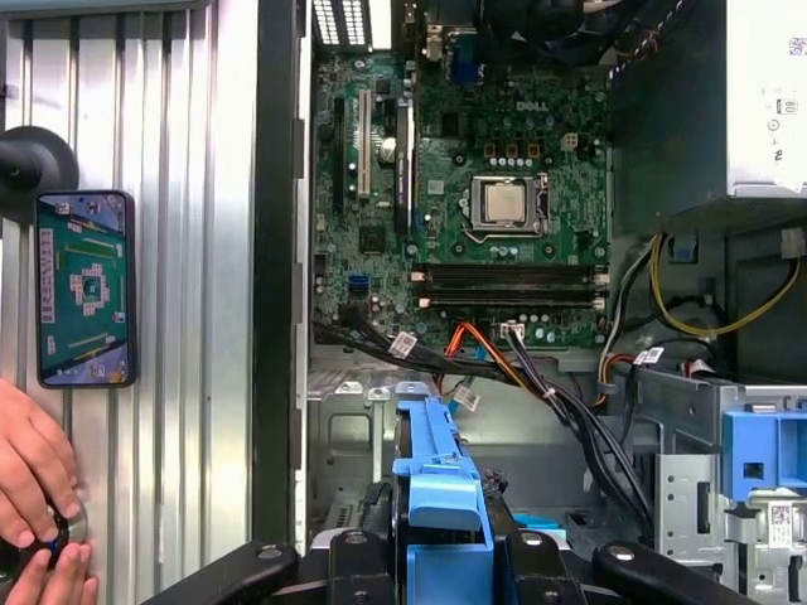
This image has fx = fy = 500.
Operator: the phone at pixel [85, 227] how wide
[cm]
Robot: 8.1 centimetres
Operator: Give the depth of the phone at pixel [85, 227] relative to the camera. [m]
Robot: 0.412 metres
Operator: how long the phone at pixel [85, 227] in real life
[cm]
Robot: 16.3 centimetres
